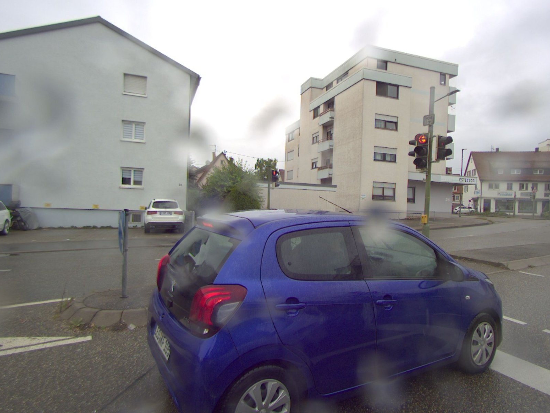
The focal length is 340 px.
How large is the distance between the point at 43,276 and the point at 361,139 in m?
24.7

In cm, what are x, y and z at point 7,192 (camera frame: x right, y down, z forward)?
(-1332, -69, 1687)

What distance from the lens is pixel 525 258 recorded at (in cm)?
889

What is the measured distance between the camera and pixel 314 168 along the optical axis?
123 ft

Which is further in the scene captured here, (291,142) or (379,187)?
(291,142)

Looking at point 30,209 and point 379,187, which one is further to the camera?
point 379,187

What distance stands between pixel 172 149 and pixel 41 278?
9812mm

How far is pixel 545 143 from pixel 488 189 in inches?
830

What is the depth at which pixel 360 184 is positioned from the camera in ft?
96.8

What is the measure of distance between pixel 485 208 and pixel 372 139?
46.6 metres

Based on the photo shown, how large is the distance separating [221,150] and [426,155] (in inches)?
2297

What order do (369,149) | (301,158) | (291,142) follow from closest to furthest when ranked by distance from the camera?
(369,149), (301,158), (291,142)

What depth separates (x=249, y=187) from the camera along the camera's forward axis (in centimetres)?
1710

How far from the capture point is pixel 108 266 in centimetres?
1940

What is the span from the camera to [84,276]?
19048 mm

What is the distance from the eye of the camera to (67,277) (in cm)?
1864

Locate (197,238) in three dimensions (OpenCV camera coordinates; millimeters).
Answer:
(-684, 272, 3004)

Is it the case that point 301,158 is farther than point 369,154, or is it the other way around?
point 301,158

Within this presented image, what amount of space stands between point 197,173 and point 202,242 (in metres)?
69.8

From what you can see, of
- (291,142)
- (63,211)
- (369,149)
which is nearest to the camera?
(63,211)

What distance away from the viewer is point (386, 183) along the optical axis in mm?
30493

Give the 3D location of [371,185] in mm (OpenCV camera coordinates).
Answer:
(8462, -1800, 29861)

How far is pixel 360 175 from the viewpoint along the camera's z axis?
1159 inches
